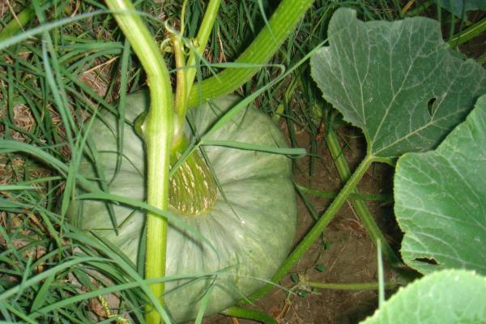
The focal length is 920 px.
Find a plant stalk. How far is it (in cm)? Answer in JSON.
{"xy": [316, 228], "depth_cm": 105.4}
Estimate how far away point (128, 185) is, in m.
1.019
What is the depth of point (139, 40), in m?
0.817
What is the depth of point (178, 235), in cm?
100.0
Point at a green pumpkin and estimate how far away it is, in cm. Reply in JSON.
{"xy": [224, 221], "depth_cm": 102.6}
